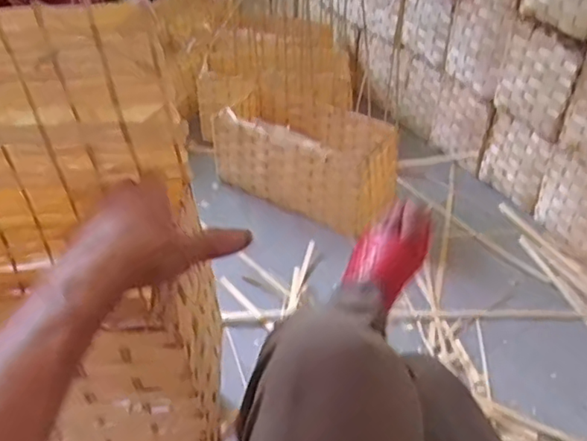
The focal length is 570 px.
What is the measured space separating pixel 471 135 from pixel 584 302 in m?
0.518

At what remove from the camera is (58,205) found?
566mm

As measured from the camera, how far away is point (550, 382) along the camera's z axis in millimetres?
1007

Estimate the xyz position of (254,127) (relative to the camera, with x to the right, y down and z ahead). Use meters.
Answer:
(-0.093, -0.221, 1.349)

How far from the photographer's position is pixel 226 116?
1.375 meters

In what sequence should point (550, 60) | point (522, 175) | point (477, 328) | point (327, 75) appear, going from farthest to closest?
1. point (327, 75)
2. point (522, 175)
3. point (550, 60)
4. point (477, 328)

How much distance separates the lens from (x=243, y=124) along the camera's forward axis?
1364mm

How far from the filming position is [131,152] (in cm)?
52.2

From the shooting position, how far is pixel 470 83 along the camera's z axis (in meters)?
1.440

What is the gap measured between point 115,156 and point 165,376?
0.207 meters

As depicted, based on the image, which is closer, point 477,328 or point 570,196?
point 477,328

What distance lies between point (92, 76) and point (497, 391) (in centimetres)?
87.3

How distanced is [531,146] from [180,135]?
3.360ft

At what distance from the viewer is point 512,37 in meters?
1.287

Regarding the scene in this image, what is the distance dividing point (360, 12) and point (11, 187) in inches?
55.47

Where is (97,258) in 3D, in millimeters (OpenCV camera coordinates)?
(-116, 22, 335)

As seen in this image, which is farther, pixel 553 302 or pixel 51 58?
pixel 553 302

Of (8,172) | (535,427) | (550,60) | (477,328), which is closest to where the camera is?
(8,172)

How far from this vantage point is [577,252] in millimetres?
1214

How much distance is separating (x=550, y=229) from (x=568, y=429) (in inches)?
18.70

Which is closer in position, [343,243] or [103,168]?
[103,168]

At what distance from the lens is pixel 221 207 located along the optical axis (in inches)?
55.57

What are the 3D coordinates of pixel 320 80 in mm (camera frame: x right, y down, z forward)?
(72, -371, 1503)
